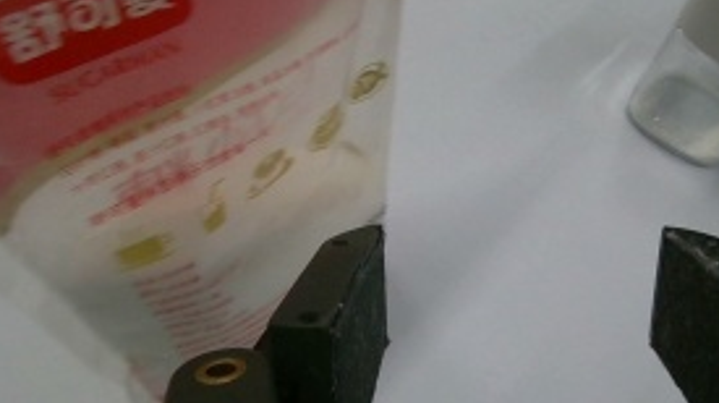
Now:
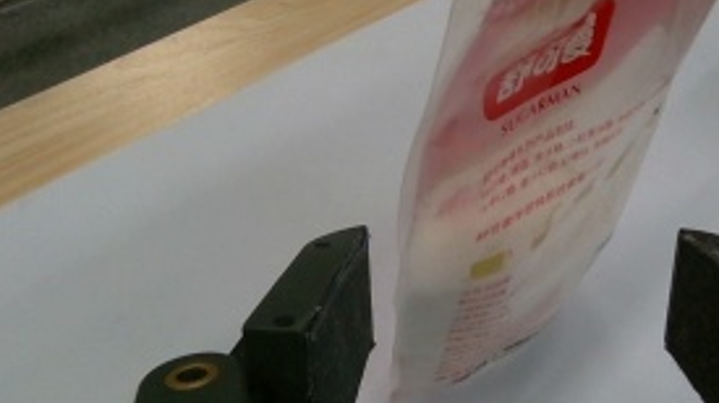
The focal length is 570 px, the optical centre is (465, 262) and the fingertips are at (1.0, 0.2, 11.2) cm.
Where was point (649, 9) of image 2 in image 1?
out of view
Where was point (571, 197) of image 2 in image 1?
[241, 170]
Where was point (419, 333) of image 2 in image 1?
[127, 332]
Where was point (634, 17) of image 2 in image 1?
out of view
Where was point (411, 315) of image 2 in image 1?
[91, 314]
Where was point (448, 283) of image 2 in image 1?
[98, 276]
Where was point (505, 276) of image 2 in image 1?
[185, 262]
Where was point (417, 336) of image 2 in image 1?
[126, 335]
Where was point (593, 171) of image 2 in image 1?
[258, 140]
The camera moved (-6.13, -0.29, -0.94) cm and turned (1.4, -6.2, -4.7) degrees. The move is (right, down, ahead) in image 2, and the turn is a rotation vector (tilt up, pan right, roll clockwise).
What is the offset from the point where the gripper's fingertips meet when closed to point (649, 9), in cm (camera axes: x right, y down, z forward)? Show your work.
Match in image 1: out of view, so can't triangulate
Depth by eye ~ 12.1 cm
Right of the camera = (x - centre x) * depth / focal length = (649 - 465) * 12.1 / 570 = 3.9 cm
Down from the camera = (y - centre y) * depth / focal length = (9 - 262) * 12.1 / 570 = -5.4 cm
Offset = (right, down, depth) - fingertips = (3.9, -5.4, 12.1) - (1.0, 0.2, 11.2) = (2.9, -5.6, 0.9) cm
Would the fingertips close on that exact spot? no
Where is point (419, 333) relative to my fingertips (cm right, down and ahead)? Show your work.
Match in image 1: (127, 332)
Lens distortion: small
Corrected for the turn = (127, 332) rotated by (-1.4, 6.2, 4.7) degrees = (200, 318)
Shift in x = 200 - 419 = -219 px
Pixels from centre = 200 - 465 = -265 px
Depth = (focal length * move right - pixels from centre * move ahead) / shift = (570 * (-6.13) - (-265) * (-0.94)) / (-219) = (-3494.1 - 249.1) / (-219) = -3743.2 / (-219) = 17.1 cm
Right of the camera = (x - centre x) * depth / focal length = (419 - 465) * 17.1 / 570 = -1.4 cm
Down from the camera = (y - centre y) * depth / focal length = (333 - 262) * 17.1 / 570 = 2.1 cm
Offset = (right, down, depth) - fingertips = (-1.4, 2.1, 17.1) - (1.0, 0.2, 11.2) = (-2.4, 1.9, 5.9) cm
Would the fingertips close on that exact spot? no
